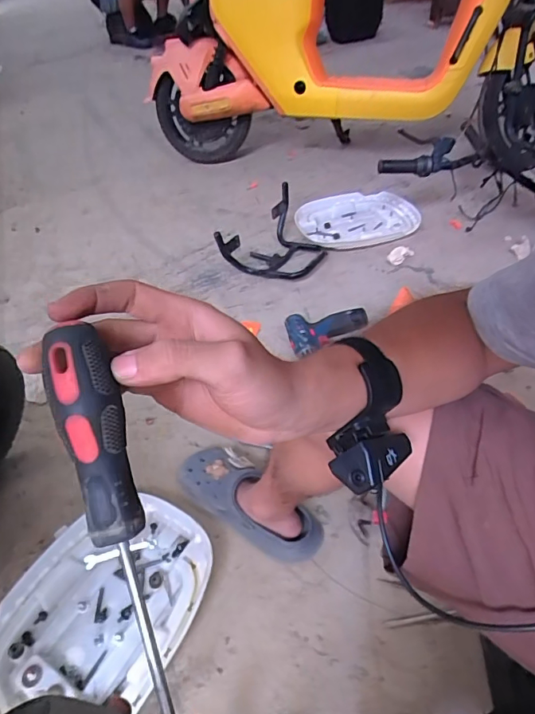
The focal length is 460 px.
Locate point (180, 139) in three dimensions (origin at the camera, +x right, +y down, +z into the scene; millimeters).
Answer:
(-349, -865, 1844)

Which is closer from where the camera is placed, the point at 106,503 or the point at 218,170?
the point at 106,503

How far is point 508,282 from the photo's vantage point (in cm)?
34.9

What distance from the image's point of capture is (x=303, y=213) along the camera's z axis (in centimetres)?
144.9

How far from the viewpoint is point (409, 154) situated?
1.80m

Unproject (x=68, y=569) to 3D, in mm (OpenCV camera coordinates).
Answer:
(-315, 334, 719)

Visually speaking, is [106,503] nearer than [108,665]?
Yes

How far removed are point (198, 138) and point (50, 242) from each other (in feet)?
2.44

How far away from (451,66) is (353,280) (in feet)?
2.57

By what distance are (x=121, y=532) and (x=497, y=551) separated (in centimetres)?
31.0

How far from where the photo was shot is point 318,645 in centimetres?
64.6

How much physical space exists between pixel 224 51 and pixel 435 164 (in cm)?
95.6

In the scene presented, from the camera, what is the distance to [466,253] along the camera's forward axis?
1297mm

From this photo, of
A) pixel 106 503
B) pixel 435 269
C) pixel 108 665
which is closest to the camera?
pixel 106 503

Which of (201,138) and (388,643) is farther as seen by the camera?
(201,138)

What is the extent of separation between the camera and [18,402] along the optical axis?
0.83m

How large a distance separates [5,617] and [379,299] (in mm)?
1003

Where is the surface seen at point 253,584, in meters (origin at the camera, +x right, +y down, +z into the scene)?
(-0.022, 0.349, 0.708)

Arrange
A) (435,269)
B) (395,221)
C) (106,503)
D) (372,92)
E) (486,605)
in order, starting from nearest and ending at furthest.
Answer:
(106,503), (486,605), (435,269), (395,221), (372,92)

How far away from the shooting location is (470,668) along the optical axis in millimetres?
622

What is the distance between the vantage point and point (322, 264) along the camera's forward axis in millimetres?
1288

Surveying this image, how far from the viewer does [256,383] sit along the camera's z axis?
9.38 inches

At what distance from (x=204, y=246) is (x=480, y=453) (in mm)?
1186
